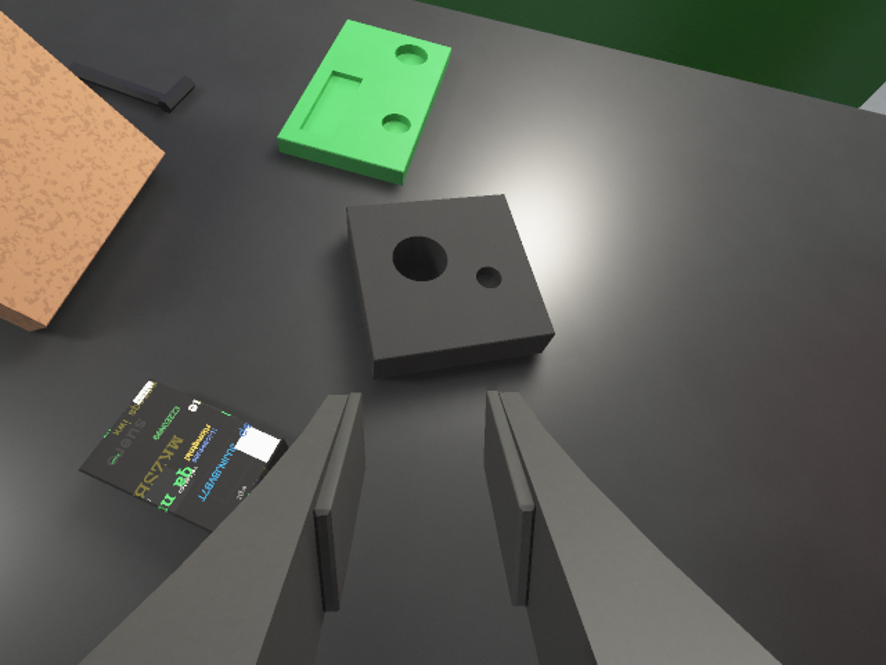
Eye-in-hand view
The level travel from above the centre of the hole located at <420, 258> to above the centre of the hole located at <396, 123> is 11 cm.
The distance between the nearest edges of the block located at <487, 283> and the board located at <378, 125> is 3 cm.
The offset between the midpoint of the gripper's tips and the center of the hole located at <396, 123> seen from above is 22 cm.
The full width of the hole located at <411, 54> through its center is 2 cm.
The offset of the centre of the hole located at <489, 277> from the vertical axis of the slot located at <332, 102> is 15 cm.
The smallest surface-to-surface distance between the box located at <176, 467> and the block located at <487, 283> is 5 cm.
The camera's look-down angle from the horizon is 61 deg.
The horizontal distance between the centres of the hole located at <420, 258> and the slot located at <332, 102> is 13 cm.
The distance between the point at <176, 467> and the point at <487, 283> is 15 cm.
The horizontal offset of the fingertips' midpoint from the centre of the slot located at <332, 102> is 24 cm.
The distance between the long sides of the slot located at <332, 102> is 2 cm.
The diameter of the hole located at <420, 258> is 3 cm.
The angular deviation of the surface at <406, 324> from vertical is 90 deg.
